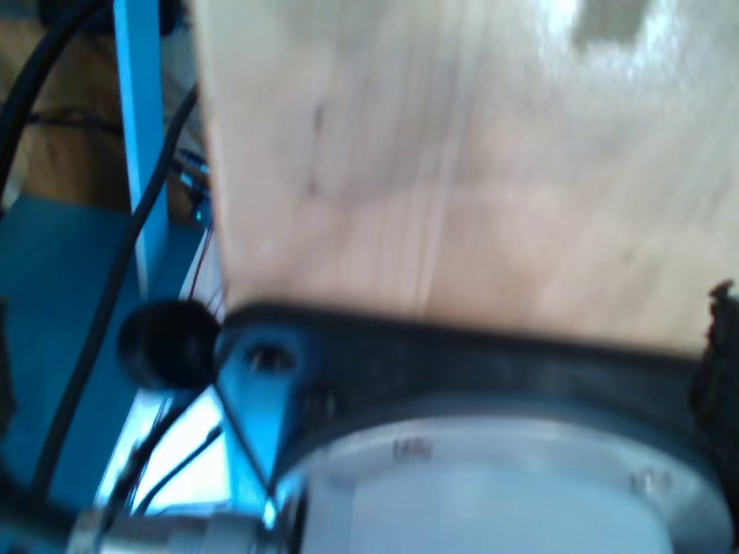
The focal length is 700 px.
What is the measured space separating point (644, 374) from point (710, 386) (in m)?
0.023

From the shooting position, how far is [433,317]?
15.5 cm

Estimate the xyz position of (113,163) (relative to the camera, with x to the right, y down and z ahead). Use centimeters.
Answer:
(-50.3, -23.5, 140.6)

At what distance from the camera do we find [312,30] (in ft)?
0.363

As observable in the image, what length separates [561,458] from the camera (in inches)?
6.04

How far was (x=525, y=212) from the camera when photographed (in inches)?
5.19

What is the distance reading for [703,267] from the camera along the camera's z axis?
0.137m

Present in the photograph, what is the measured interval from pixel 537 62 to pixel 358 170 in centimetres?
3.6

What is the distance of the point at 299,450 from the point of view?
0.164 meters

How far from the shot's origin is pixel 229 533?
166 millimetres

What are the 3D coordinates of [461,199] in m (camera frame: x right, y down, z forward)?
(0.018, -0.015, 0.131)

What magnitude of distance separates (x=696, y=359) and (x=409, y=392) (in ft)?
0.207

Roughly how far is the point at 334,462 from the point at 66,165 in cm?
143.5

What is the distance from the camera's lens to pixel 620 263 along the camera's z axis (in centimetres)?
13.8

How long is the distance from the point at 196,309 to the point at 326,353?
40mm

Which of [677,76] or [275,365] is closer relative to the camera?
[677,76]

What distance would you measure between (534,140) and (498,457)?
7.2 cm

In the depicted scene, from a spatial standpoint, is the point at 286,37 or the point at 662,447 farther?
the point at 662,447

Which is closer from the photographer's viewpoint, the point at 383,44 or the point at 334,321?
the point at 383,44

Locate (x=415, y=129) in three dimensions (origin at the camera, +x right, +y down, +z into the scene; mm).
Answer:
(8, -26, 121)

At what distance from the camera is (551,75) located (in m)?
0.112
